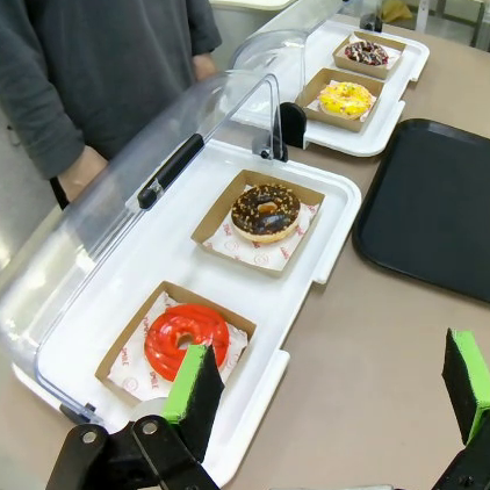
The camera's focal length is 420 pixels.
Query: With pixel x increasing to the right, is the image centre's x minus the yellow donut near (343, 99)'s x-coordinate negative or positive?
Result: negative
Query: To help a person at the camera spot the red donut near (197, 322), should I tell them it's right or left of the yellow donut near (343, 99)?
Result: left
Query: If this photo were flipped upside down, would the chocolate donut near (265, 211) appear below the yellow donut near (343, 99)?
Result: no
